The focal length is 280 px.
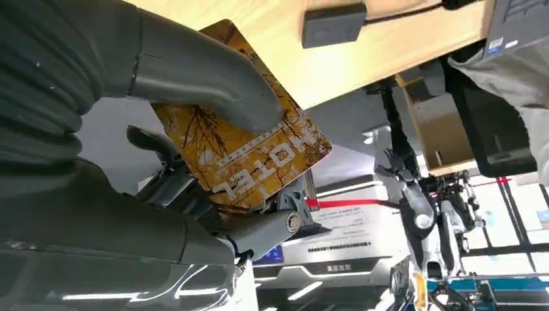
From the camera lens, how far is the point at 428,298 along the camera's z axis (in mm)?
1849

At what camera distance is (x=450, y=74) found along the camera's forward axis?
2.807 ft
